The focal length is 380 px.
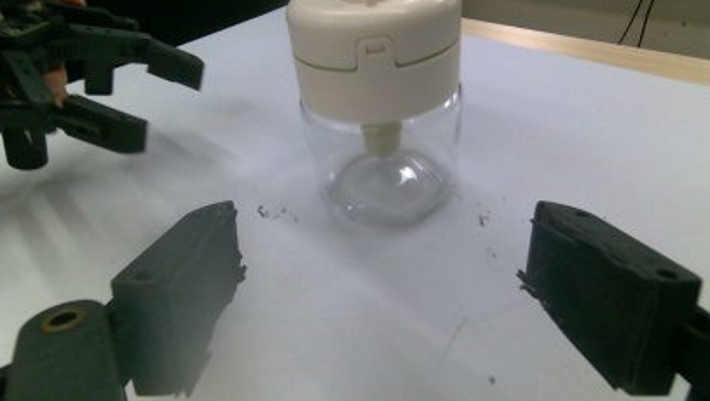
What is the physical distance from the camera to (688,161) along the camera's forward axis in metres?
0.228

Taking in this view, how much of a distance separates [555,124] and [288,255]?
8.18 inches

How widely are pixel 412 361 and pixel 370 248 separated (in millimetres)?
65

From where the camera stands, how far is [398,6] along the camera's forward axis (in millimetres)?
143

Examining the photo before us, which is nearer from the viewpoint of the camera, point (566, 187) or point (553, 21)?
point (566, 187)

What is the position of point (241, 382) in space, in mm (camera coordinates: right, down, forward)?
(-48, 77, 160)

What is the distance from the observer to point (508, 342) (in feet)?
0.525

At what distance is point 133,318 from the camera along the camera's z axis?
6.2 centimetres

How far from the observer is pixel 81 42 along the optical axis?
0.238 meters

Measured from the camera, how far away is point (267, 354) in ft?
0.549

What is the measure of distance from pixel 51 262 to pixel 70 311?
215mm

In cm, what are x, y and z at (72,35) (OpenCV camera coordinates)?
(-17.9, -10.5, 23.5)

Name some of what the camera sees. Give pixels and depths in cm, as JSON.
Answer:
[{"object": "jar", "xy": [377, 100], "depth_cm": 15.8}]

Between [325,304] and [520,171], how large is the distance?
0.147 metres

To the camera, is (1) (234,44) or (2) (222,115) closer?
(2) (222,115)

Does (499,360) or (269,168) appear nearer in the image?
(499,360)

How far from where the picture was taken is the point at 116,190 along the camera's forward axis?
0.885ft

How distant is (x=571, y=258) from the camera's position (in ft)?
0.262
